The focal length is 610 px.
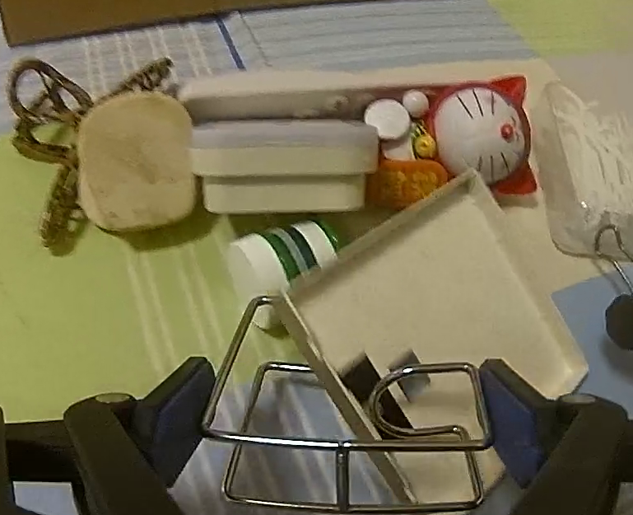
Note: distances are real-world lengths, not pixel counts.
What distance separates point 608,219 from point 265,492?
0.553 feet

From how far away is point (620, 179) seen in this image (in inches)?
9.59

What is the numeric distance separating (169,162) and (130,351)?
0.225 feet

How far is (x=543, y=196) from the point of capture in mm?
265

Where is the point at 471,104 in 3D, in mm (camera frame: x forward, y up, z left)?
(231, 60, -60)

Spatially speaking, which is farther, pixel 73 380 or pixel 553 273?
pixel 553 273

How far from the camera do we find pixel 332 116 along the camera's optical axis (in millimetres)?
248

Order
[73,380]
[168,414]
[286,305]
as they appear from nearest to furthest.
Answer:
1. [168,414]
2. [286,305]
3. [73,380]

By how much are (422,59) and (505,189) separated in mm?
107

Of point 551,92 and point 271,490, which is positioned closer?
point 271,490

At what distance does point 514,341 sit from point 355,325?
0.056 m

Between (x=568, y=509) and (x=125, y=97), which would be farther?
(x=125, y=97)

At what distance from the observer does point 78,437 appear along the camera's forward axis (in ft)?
0.284

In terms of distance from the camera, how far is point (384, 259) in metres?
0.186

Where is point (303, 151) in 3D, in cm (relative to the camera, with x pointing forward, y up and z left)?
(19.6, 3.4, 0.4)

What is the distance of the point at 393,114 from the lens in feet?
0.770

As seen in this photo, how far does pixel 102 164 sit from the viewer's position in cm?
21.0

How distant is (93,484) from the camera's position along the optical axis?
75 millimetres

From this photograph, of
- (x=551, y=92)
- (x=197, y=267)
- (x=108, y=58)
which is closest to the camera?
(x=197, y=267)

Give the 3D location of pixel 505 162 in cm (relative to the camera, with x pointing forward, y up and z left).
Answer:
(23.2, 3.7, -7.4)

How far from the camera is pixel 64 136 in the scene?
258 millimetres

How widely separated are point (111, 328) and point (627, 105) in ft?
0.979

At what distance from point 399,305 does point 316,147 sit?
2.25 inches
